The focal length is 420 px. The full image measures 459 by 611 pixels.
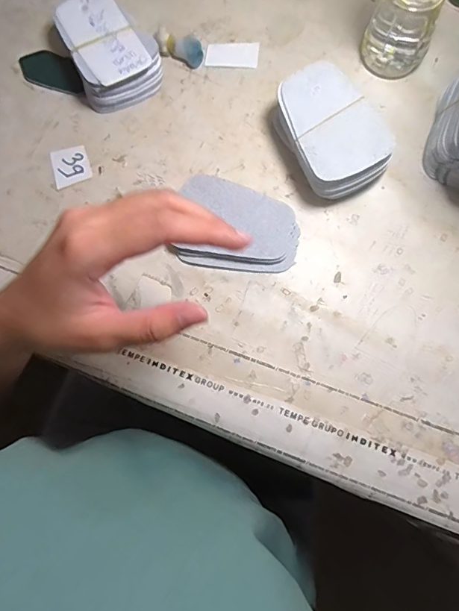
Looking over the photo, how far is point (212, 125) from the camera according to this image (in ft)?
1.284

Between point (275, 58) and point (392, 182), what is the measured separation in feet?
0.558

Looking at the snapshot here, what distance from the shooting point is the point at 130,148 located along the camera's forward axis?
0.390 metres

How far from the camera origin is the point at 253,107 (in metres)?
0.396

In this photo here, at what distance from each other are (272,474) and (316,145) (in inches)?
15.64

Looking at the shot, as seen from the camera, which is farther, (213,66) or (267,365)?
(213,66)

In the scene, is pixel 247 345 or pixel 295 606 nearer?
pixel 295 606

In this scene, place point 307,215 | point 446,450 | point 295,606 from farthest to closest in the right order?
1. point 307,215
2. point 446,450
3. point 295,606

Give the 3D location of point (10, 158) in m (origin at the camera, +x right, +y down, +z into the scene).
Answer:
(-0.202, -0.136, 0.389)

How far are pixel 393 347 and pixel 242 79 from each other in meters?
0.288

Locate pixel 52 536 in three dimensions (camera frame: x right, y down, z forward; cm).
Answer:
(-8.8, 11.5, 21.8)

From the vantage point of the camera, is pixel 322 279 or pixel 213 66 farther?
pixel 213 66

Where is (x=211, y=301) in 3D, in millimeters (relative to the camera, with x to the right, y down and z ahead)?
(-15, -3, 362)

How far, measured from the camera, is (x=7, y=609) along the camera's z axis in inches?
7.29

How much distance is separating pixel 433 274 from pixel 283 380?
15.8cm

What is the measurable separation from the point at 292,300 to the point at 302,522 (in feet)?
1.051

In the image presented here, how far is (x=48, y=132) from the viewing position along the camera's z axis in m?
0.393

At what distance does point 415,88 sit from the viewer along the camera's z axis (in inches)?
15.56

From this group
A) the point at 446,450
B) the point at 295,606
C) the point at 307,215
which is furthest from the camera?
the point at 307,215

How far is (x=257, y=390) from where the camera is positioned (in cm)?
34.5

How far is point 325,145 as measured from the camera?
1.119 ft

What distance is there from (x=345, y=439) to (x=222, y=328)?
0.131 m

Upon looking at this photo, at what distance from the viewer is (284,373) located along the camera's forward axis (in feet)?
1.142
